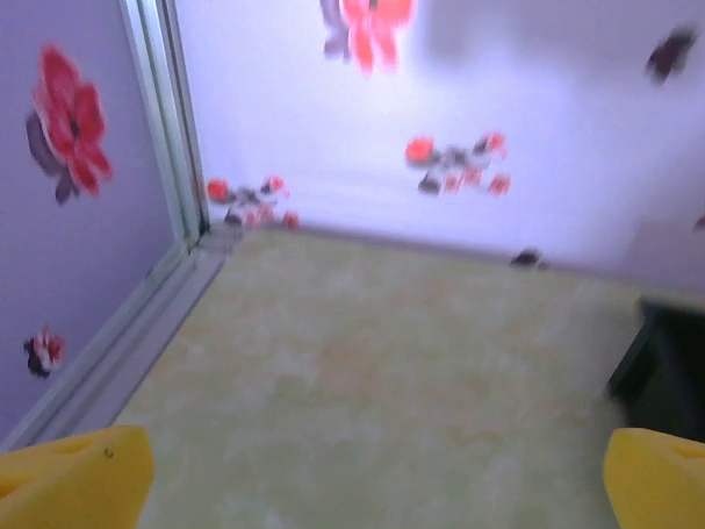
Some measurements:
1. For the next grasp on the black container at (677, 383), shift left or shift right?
right
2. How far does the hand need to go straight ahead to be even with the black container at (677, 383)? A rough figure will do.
~15 centimetres
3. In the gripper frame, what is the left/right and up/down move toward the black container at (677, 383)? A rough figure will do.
right: 19 centimetres, then down: 12 centimetres
